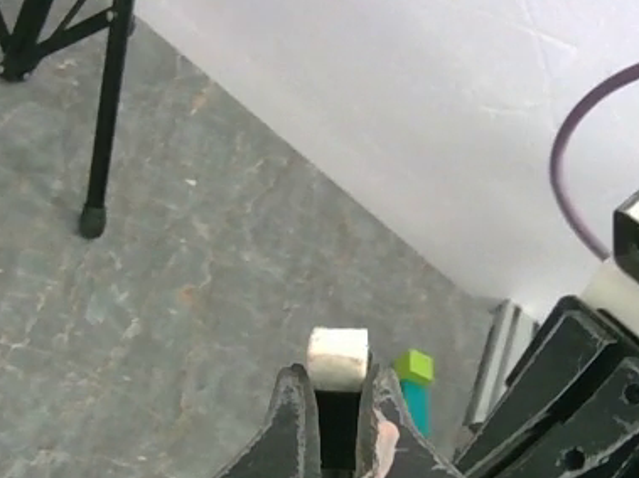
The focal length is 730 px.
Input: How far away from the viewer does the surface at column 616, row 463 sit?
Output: 26.3 cm
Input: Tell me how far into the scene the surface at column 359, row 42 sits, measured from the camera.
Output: 72.8 cm
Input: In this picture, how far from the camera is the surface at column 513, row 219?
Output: 76.0 cm
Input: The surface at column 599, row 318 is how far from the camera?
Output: 27.9 cm
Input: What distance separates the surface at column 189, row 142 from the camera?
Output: 67.9 cm
